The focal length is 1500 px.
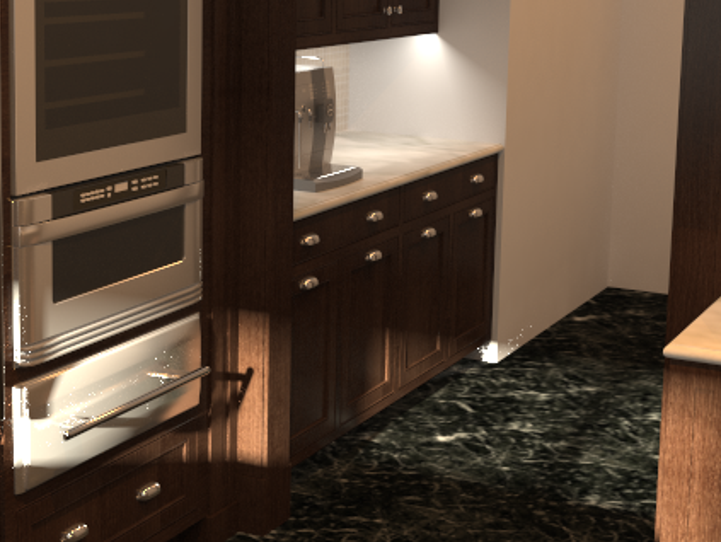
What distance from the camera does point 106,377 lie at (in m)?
3.76

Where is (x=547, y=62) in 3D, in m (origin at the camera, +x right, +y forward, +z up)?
(0.80, 6.36, 0.89)

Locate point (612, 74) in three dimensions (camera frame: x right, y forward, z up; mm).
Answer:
(1230, 7240, 959)

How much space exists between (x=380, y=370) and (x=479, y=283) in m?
0.92

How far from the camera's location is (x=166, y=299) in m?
3.95

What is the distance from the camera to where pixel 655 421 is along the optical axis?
5.51m

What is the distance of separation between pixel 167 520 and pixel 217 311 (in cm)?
58

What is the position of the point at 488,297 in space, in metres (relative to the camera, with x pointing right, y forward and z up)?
(0.52, 6.11, -0.11)

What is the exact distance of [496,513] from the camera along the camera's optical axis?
4.63 metres

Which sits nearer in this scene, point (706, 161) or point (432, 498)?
point (706, 161)

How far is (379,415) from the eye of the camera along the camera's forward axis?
218 inches

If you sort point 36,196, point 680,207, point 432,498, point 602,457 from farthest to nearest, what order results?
point 602,457 → point 432,498 → point 680,207 → point 36,196

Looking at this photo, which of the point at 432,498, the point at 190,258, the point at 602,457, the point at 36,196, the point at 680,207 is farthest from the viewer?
the point at 602,457

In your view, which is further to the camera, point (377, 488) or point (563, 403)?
point (563, 403)

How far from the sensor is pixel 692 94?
3.63 meters

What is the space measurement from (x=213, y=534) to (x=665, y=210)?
3.72m

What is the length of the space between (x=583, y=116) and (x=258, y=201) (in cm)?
301

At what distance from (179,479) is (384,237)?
129 cm

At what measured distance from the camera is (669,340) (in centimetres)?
379

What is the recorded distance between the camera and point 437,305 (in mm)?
5655

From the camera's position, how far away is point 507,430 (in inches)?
212

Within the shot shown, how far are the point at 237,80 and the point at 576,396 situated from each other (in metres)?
2.24

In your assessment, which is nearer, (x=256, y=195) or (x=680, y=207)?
(x=680, y=207)
